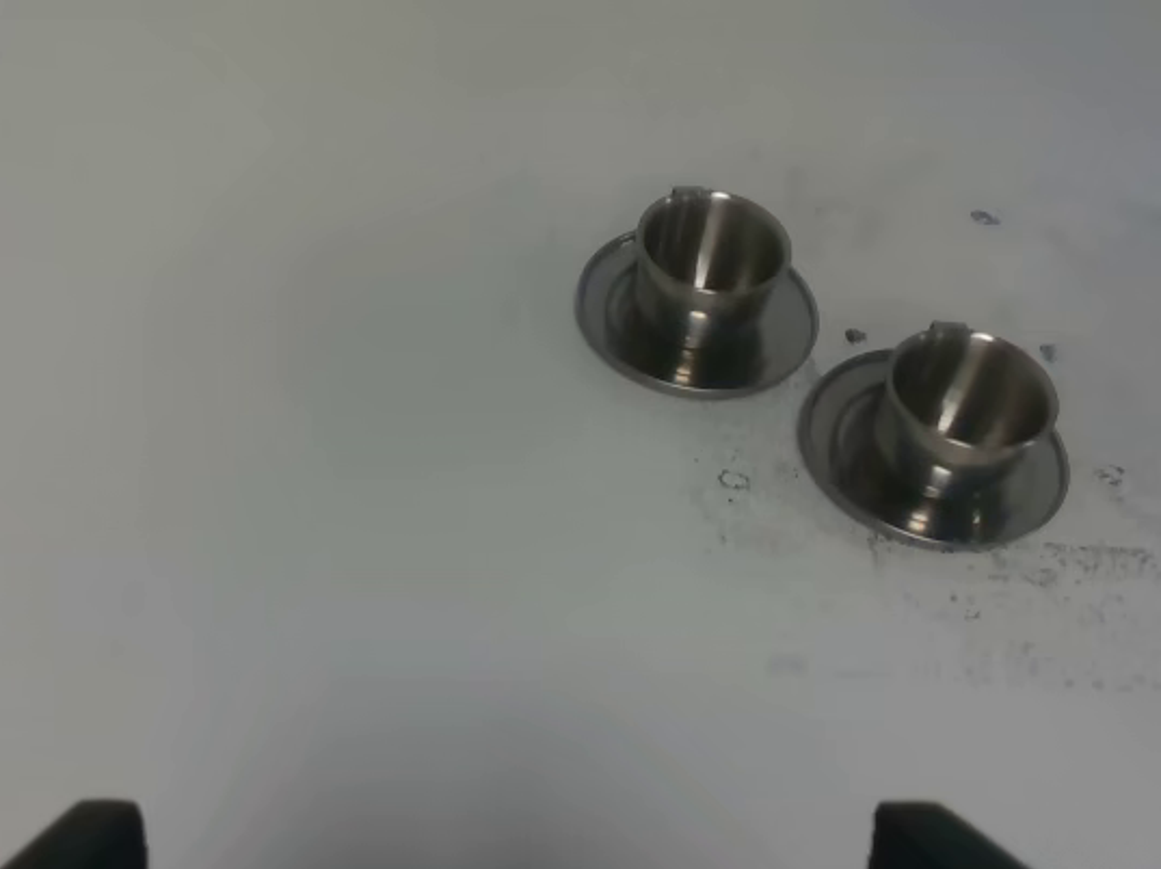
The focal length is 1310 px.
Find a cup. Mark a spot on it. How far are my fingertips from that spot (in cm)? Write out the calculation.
Where the fingertips would meet: at (516, 847), depth ≈ 12.4 cm
Cup: at (967, 405), depth ≈ 46.9 cm
Forward = object depth - fingertip depth = 46.9 - 12.4 = 34.5 cm
Right of the fingertips ≈ 16.9 cm
Down from the fingertips ≈ -7.4 cm
Distance = √(forward² + right² + down²) = √(34.5² + 16.9² + (-7.4)²) = 39.1 cm
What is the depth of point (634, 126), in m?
0.601
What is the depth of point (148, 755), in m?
0.387
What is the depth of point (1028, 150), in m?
0.609
